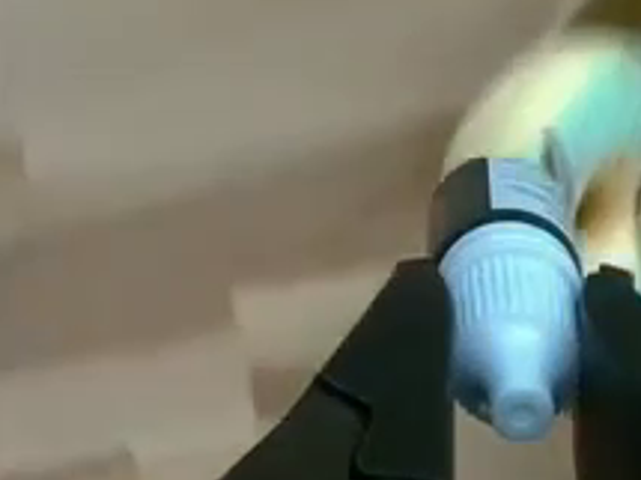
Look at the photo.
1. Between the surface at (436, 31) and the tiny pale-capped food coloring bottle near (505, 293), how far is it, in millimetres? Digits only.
176
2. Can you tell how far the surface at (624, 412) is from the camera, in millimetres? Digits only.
82
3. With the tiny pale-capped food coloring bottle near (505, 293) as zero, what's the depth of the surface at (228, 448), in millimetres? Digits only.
207
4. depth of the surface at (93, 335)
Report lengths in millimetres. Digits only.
293
